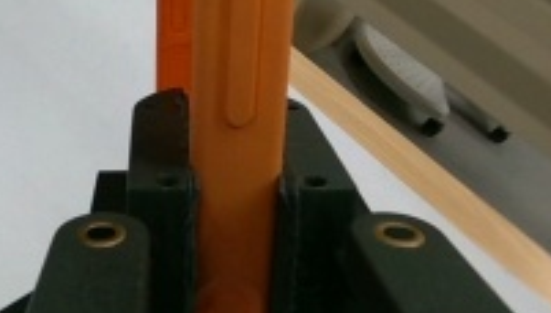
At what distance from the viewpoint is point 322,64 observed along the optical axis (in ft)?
6.39

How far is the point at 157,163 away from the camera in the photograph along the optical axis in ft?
0.27

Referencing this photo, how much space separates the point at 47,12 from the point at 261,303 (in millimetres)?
308

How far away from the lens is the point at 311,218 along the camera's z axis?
3.21 inches

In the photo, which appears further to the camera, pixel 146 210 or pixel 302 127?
pixel 302 127

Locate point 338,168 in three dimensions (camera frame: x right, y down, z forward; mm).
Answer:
(8, 2, 87)

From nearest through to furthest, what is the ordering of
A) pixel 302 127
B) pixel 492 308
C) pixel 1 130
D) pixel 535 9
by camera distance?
pixel 492 308 → pixel 302 127 → pixel 1 130 → pixel 535 9

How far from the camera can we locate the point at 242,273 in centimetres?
8.6

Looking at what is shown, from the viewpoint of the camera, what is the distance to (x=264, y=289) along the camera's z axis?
0.09 m

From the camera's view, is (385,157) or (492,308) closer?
(492,308)

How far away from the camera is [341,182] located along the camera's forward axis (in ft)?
0.27

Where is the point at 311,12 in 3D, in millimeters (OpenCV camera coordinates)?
(96, -407, 1697)

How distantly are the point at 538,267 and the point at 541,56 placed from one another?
1.01 m

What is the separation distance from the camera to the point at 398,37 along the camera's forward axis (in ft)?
4.87

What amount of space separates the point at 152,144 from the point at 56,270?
0.03 m

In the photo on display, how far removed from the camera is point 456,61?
1.44m

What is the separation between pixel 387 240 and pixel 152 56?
0.31 m

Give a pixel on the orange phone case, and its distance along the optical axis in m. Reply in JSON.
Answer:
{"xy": [245, 23], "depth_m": 0.072}
